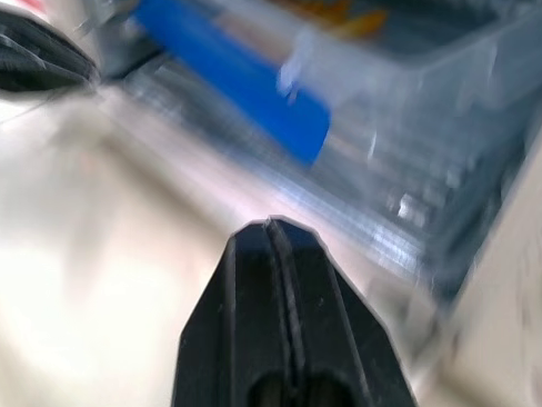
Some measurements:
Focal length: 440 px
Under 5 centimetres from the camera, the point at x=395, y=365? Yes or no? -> No
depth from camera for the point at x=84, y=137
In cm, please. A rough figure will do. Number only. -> 28
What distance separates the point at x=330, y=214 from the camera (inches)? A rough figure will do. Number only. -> 8
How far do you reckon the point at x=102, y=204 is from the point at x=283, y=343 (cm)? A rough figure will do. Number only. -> 20
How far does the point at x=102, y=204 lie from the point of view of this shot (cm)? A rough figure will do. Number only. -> 24
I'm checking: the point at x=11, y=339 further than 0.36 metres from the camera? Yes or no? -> No
